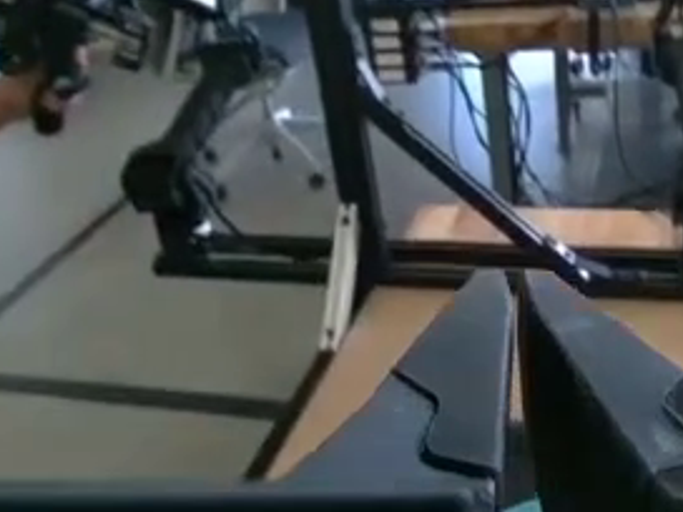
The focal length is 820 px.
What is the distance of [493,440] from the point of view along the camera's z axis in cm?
6.5

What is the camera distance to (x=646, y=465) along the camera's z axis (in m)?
0.059

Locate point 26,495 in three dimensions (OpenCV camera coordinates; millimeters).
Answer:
(-13, 10, 38)

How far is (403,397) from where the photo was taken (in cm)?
7.2

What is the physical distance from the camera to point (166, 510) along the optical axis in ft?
0.122

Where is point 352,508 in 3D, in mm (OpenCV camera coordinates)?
(1, 11, 37)

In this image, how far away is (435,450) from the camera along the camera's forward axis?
0.063 m

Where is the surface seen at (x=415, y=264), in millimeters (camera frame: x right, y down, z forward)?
(85, 9, 917)

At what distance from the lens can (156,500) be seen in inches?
1.48

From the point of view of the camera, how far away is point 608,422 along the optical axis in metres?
0.066

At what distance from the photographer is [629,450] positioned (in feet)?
0.203

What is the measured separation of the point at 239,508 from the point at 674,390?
0.156 feet

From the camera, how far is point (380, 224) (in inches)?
35.35
